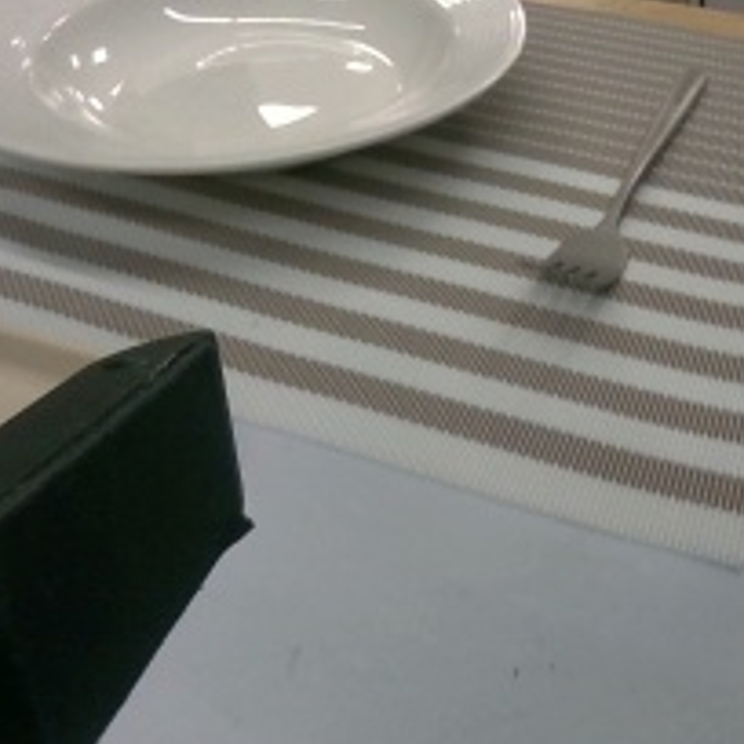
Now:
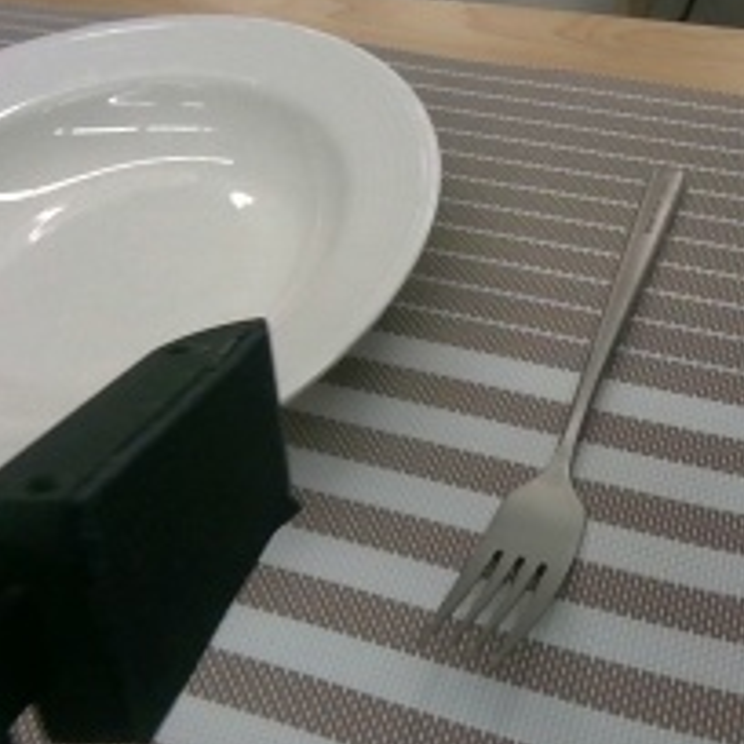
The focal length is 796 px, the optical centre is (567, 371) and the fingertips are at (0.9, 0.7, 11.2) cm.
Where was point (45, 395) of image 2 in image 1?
[191, 148]
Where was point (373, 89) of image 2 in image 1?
out of view
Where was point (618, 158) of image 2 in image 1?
[652, 66]
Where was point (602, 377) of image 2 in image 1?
[639, 182]
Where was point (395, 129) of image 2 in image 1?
[491, 4]
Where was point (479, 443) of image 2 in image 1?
[544, 211]
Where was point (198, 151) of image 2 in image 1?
[336, 17]
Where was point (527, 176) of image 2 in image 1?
[579, 69]
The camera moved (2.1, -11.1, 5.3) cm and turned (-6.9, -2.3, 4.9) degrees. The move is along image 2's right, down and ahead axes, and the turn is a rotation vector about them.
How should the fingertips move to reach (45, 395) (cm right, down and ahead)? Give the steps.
Same point in image 1: (191, 148)
Lens distortion: small
Corrected for the turn = (191, 148) rotated by (6.9, 2.3, -4.9) degrees = (193, 79)
Disparity in y = 79 − 395 = -316 px
Pixels from centre = 79 − 371 = -292 px
Depth = (focal length × move down − pixels from centre × move ahead) ÷ disparity = (796 × (-11.1) − (-292) × 5.3) ÷ (-316) = (-8835.6 − (-1547.6)) ÷ (-316) = -7288 ÷ (-316) = 23.1 cm
Right of the camera ≈ -15.3 cm
Down from the camera ≈ 0.7 cm
From the fingertips = (right, down, depth) − fingertips = (-15.3, 0.7, 23.1) − (0.9, 0.7, 11.2) = (-16.2, 0.0, 11.9) cm
Between the fingers? no
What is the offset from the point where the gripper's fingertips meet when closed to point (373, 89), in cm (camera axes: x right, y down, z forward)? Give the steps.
Same point in image 1: out of view, so can't triangulate
Estimated depth ≈ 26.9 cm
Right of the camera = (x − centre x) × depth ÷ focal length = (373 − 567) × 26.9 ÷ 796 = -6.6 cm
Down from the camera = (y − centre y) × depth ÷ focal length = (89 − 371) × 26.9 ÷ 796 = -9.5 cm
From the fingertips = (right, down, depth) − fingertips = (-6.6, -9.5, 26.9) − (0.9, 0.7, 11.2) = (-7.5, -10.2, 15.7) cm
Between the fingers? no
